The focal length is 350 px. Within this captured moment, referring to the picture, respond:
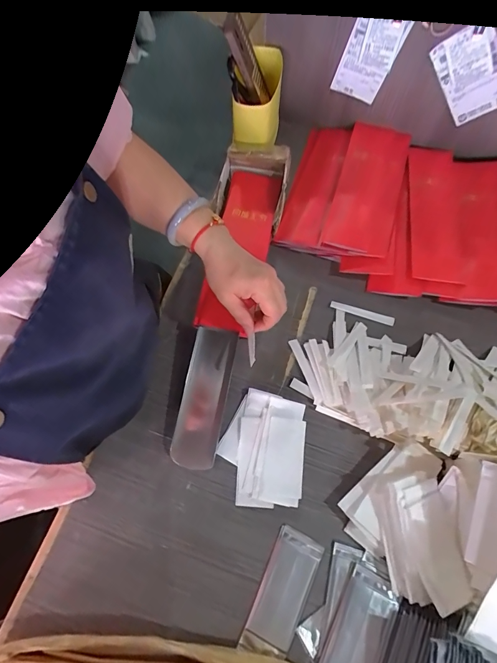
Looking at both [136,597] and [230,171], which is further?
[230,171]

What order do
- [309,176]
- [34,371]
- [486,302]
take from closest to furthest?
[34,371] < [486,302] < [309,176]

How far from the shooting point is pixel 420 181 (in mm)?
649

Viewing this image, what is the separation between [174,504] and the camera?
405mm

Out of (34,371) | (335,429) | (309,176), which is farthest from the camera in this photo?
(309,176)

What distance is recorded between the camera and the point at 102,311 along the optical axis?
0.938 ft

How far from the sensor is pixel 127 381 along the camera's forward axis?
1.188ft

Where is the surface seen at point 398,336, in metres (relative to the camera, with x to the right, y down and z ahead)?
(0.211, 0.007, 0.486)

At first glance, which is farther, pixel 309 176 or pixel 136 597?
pixel 309 176

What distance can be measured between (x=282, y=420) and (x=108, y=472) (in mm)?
219

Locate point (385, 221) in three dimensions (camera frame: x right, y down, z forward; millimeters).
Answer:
(207, -166, 524)

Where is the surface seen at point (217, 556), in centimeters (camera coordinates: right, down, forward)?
(-3.4, 24.9, 38.4)

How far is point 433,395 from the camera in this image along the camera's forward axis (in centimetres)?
39.7

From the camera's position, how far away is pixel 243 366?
47.0 centimetres

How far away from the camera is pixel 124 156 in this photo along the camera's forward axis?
0.38 m

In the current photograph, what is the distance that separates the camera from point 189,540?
39.0 cm

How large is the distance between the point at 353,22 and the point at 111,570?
2.628 ft

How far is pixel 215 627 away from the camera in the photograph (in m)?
0.36

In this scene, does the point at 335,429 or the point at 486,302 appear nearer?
the point at 335,429

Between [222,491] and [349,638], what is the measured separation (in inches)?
7.38

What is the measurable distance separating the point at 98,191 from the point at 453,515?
18.73 inches

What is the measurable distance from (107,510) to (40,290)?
287mm

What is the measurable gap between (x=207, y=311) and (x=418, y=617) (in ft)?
1.30
